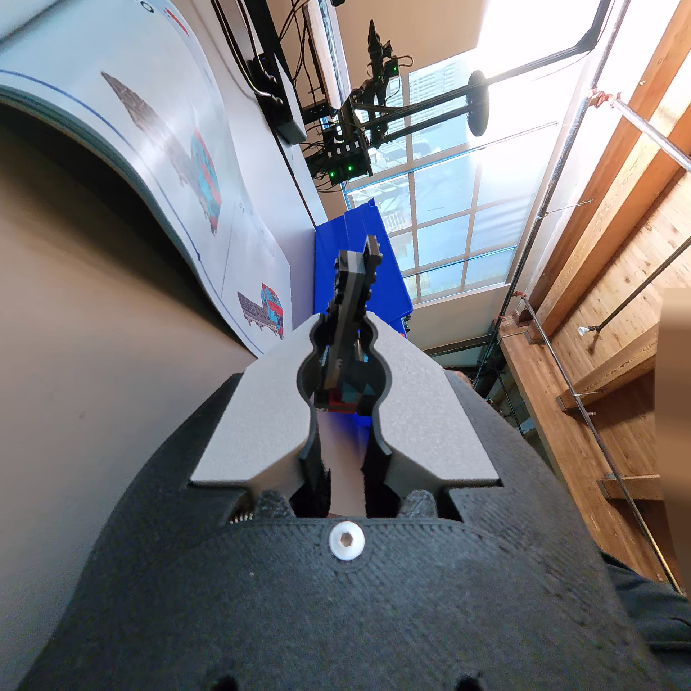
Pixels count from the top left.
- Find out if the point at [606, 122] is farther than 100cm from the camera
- Yes.
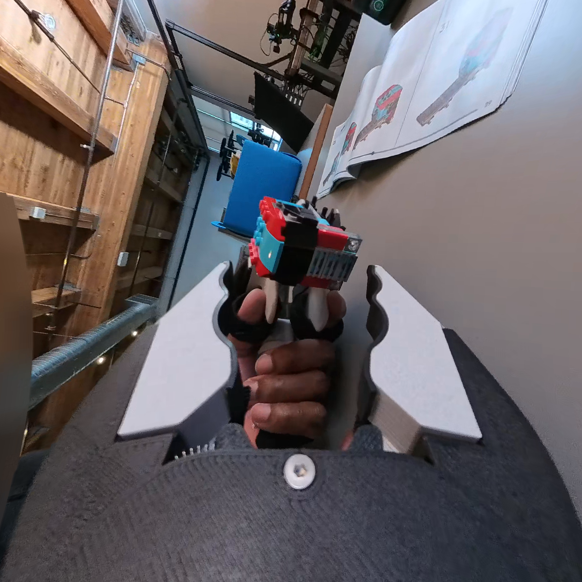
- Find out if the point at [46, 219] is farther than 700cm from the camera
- No.
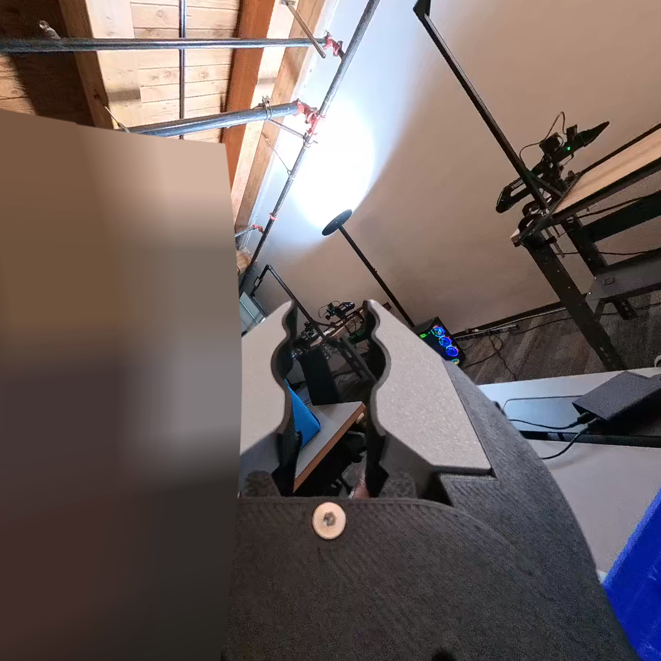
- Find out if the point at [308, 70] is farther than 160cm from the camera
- Yes.
